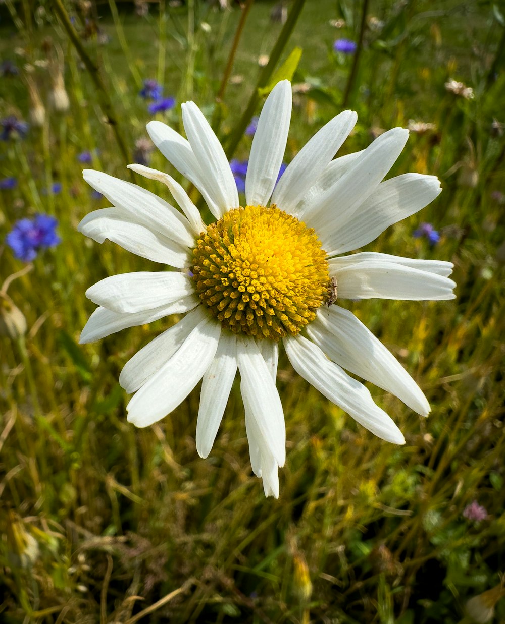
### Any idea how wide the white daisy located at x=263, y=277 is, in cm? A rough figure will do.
Just about 5 cm.

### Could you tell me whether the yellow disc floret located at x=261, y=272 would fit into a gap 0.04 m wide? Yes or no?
Yes

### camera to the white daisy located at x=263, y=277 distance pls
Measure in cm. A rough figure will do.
That's 8 cm.

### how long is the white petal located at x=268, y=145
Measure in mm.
Roughly 17 mm.

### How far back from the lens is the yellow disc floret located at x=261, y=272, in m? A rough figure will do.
Around 0.08 m.

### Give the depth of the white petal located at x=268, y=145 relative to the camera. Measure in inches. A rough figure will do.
Somewhere near 3 in.

